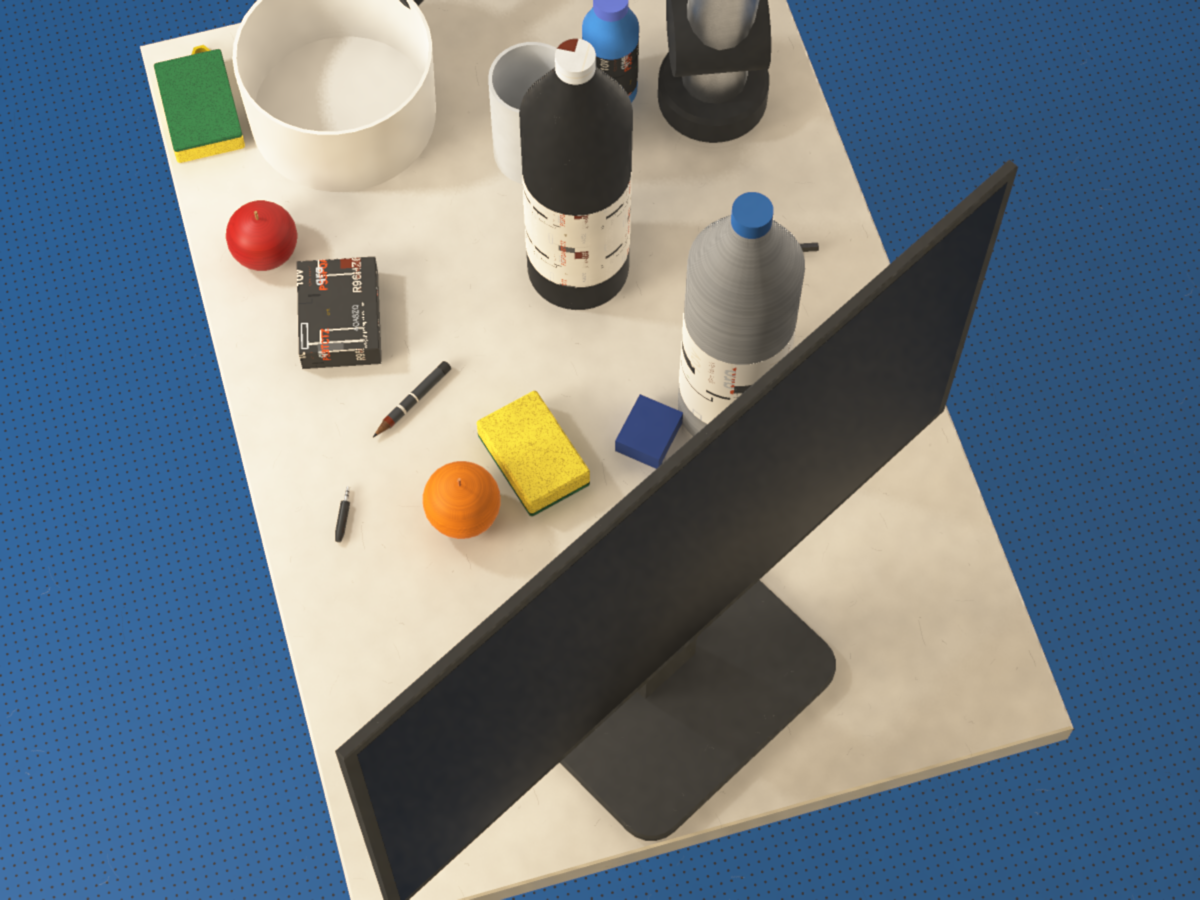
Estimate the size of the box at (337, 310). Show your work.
Actual size ≈ 9.4 cm
Endpoints: (336, 259), (340, 366)
Size in the image = sqrt((340 - 336)^2 + (366 - 259)^2) = 107 px
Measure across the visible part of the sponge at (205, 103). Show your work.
Actual size ≈ 6.0 cm
Endpoints: (165, 113), (232, 97)
Size in the image = sqrt((232 - 165)^2 + (113 - 97)^2) = 69 px
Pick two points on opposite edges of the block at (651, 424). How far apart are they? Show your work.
Actual size ≈ 5.3 cm
Endpoints: (634, 459), (662, 404)
Size in the image = sqrt((662 - 634)^2 + (459 - 404)^2) = 62 px
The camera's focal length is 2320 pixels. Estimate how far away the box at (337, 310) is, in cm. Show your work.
Depth = focal length * actual size / size in the image = 2320 * 9.4 / 107 = 203.8 cm
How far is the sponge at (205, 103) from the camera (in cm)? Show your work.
Depth = focal length * actual size / size in the image = 2320 * 6.0 / 69 = 201.7 cm
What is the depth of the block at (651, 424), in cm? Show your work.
Depth = focal length * actual size / size in the image = 2320 * 5.3 / 62 = 198.3 cm
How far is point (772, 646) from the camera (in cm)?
184.1
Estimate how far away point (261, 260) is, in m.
1.962
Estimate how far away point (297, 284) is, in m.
1.961
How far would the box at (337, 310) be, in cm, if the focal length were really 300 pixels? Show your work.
Depth = focal length * actual size / size in the image = 300 * 9.4 / 107 = 26.4 cm
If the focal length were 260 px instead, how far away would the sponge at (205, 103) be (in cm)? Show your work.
Depth = focal length * actual size / size in the image = 260 * 6.0 / 69 = 22.6 cm
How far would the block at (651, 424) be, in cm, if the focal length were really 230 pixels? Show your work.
Depth = focal length * actual size / size in the image = 230 * 5.3 / 62 = 19.7 cm
